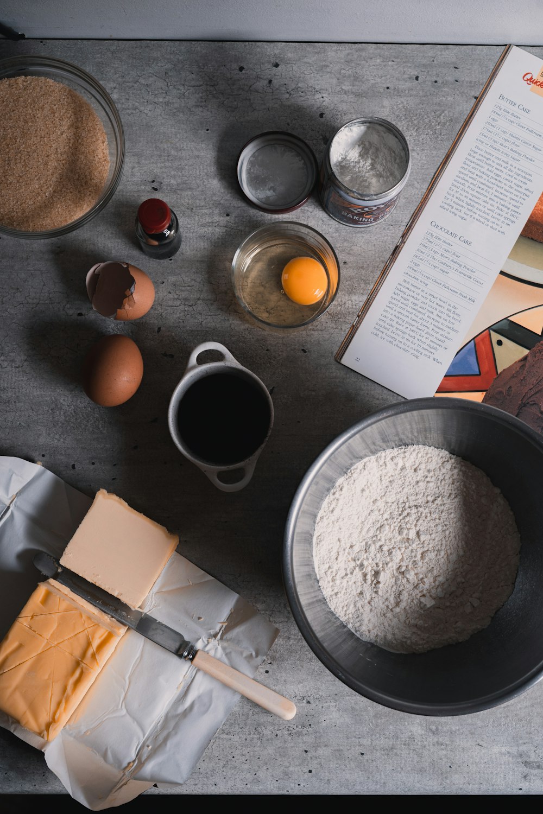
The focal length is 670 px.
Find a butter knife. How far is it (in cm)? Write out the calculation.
Pixel: (165, 636)
Edges: (36, 558), (292, 714)
Span in pixels = sqrt((292 - 36)^2 + (714 - 558)^2) = 300 px
Real span: about 22.2 cm
Distance from the camera = focal length * real span / span in pixels = 670 * 22.2 / 300 = 49.6 cm
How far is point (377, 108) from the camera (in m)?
0.535
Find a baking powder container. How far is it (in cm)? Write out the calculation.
Pixel: (364, 172)
Edges: (345, 224), (383, 119)
Span in pixels = sqrt((383 - 345)^2 + (224 - 119)^2) = 112 px
Real span: about 8.4 cm
Distance from the camera = focal length * real span / span in pixels = 670 * 8.4 / 112 = 50.2 cm
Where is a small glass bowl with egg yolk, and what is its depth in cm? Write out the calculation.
Pixel: (285, 275)
Edges: (251, 316), (320, 234)
Span in pixels = sqrt((320 - 251)^2 + (316 - 234)^2) = 107 px
Real span: about 8.6 cm
Distance from the camera = focal length * real span / span in pixels = 670 * 8.6 / 107 = 53.9 cm
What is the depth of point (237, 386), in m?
0.501
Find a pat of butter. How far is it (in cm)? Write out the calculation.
Pixel: (119, 548)
Edges: (81, 521), (156, 577)
Span in pixels = sqrt((156 - 81)^2 + (577 - 521)^2) = 94 px
Real span: about 6.9 cm
Distance from the camera = focal length * real span / span in pixels = 670 * 6.9 / 94 = 49.2 cm
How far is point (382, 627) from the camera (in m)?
0.485
